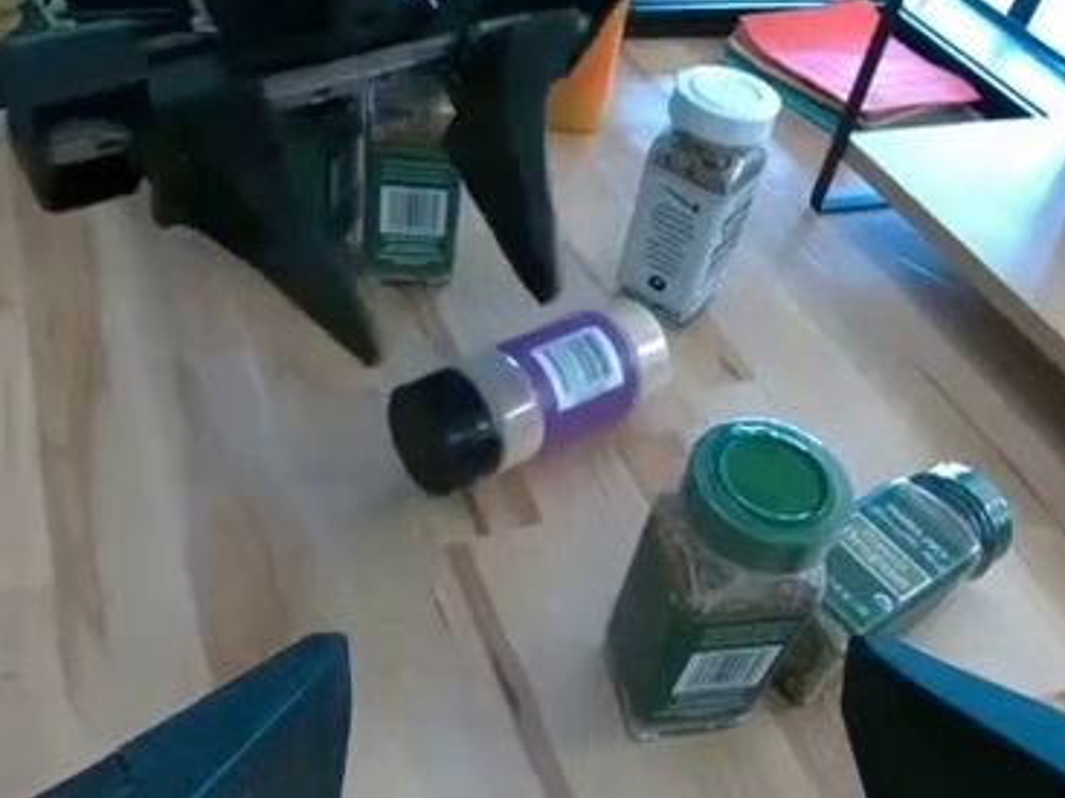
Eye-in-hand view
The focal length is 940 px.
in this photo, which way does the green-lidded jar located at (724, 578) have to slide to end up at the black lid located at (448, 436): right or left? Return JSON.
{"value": "left"}
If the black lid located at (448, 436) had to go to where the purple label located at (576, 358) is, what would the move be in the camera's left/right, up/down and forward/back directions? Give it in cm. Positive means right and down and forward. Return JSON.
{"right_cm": 4.5, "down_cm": -3.1, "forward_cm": 2.5}
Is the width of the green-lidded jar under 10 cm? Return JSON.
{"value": true}
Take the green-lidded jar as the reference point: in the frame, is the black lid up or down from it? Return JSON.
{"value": "up"}
